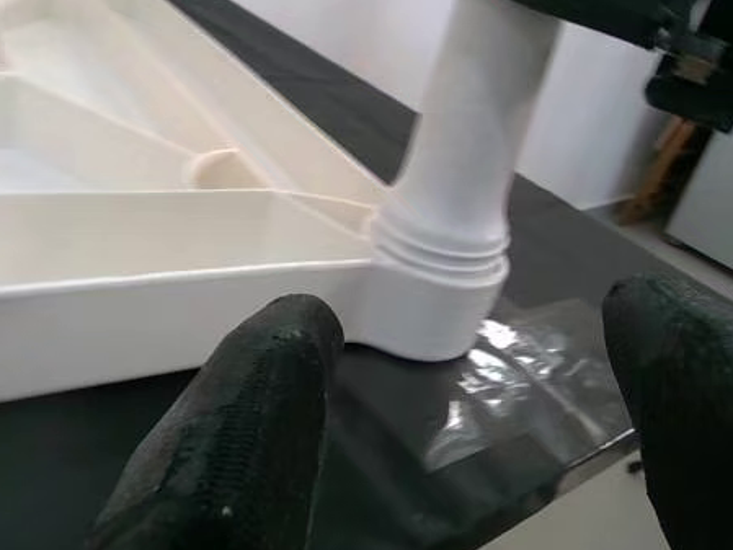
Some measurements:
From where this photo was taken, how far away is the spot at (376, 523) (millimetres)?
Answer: 196 mm.
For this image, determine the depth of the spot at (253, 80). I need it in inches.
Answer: 15 in.
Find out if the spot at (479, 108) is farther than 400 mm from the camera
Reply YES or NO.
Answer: NO.
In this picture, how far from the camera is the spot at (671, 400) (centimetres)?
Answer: 7 cm.
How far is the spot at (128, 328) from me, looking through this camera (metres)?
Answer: 0.20 m.
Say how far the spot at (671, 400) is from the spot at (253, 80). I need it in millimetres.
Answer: 338 mm.
